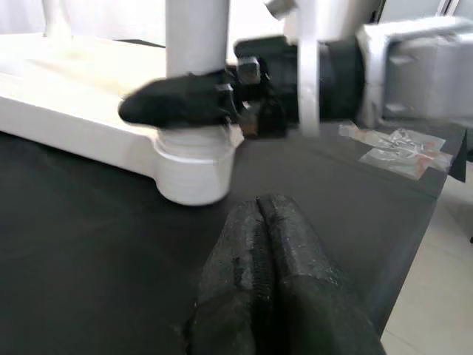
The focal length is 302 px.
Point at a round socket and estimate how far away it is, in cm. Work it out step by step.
Location: (194, 168)
Edges: (155, 166), (232, 166)
Span in the image = 232 - 155 = 77 px
Real span ~ 6.1 cm
Depth = focal length * real span / span in the image = 302 * 6.1 / 77 = 23.9 cm
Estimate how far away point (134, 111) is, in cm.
18.6
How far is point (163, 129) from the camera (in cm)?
20.2
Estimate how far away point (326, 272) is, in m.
0.062
